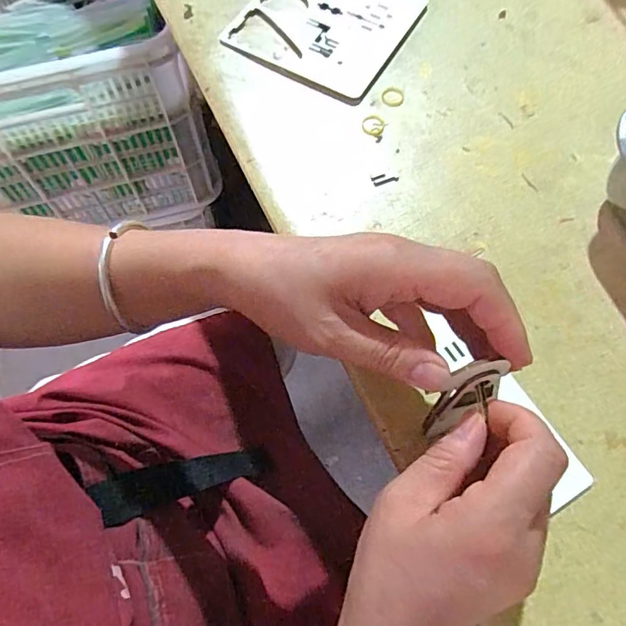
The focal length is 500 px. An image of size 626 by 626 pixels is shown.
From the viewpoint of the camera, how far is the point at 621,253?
1.273 feet

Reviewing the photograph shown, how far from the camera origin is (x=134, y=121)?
2.329 feet

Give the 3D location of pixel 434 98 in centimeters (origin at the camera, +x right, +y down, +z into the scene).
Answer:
(10.3, -18.4, 44.5)

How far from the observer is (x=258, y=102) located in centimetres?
43.4

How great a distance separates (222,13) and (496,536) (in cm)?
48.7

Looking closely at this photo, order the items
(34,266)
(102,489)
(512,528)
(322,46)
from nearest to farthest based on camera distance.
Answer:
(512,528) → (34,266) → (102,489) → (322,46)

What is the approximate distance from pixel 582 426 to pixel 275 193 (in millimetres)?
274

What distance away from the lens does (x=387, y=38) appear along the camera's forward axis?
47.1 cm

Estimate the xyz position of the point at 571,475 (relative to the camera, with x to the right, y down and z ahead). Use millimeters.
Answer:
(162, 103, 317)

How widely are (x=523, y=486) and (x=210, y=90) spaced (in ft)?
1.280

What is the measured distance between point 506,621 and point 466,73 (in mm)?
427

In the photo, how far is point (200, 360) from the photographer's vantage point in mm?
558

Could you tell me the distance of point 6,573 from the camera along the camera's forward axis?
0.693 feet

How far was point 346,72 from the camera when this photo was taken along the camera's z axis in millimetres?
452

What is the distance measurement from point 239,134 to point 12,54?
57.3cm

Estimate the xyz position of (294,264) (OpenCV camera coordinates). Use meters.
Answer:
(-0.009, -0.024, 0.250)

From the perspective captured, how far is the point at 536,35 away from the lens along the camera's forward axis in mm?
487

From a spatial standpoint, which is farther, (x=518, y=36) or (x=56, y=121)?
(x=56, y=121)

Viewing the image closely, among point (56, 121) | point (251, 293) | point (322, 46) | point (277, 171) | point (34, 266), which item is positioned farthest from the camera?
point (56, 121)

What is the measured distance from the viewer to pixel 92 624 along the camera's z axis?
23.8 cm

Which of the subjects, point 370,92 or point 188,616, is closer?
point 188,616

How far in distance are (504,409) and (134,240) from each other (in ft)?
0.730

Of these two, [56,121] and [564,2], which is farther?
[56,121]
